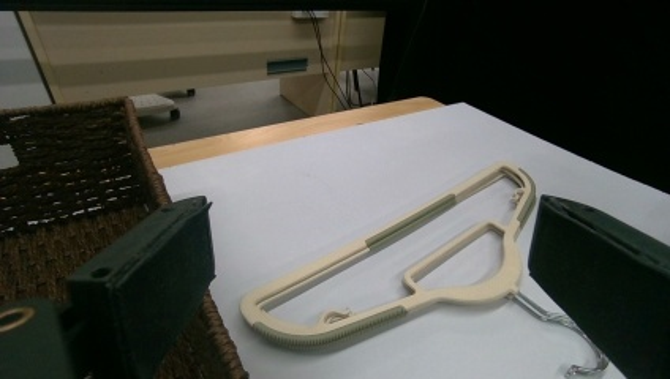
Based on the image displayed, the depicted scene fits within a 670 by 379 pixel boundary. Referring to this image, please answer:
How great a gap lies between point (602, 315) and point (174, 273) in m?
0.091

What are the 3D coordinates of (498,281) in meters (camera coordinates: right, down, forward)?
(0.158, 0.090, 0.326)

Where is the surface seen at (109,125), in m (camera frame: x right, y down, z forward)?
(-0.207, -0.058, 0.314)

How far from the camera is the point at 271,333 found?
259 mm

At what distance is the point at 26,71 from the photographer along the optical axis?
106.5cm

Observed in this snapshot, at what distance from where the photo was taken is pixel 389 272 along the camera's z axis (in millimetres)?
328

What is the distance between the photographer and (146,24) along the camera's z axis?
1.216m

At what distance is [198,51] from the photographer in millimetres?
1358

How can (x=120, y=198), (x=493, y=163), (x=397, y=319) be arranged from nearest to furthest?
(x=397, y=319)
(x=120, y=198)
(x=493, y=163)

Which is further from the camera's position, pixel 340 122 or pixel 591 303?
pixel 340 122

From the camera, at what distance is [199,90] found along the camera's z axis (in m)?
2.177

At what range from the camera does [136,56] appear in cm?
125.0

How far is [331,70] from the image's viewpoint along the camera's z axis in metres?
1.729

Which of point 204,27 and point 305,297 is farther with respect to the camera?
point 204,27

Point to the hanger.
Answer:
(395, 261)

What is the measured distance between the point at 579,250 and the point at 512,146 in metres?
0.571

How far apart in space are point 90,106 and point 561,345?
0.451 metres

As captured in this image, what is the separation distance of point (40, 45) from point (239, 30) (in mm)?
662
